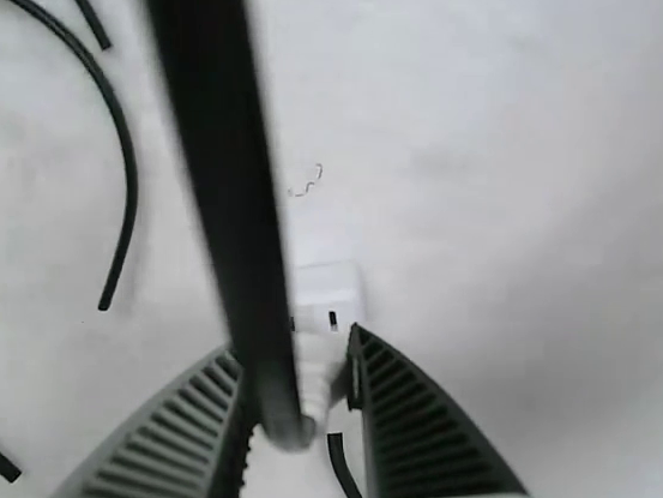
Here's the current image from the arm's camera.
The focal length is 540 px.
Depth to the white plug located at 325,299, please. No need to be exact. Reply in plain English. The depth of the white plug located at 325,299 is 6 in.
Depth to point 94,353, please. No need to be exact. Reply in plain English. The depth of point 94,353 is 7 in.
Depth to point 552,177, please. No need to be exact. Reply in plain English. The depth of point 552,177 is 6 in.
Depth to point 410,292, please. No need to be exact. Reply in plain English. The depth of point 410,292 is 7 in.
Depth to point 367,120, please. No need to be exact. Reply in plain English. The depth of point 367,120 is 6 in.
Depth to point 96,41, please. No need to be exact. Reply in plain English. The depth of point 96,41 is 5 in.
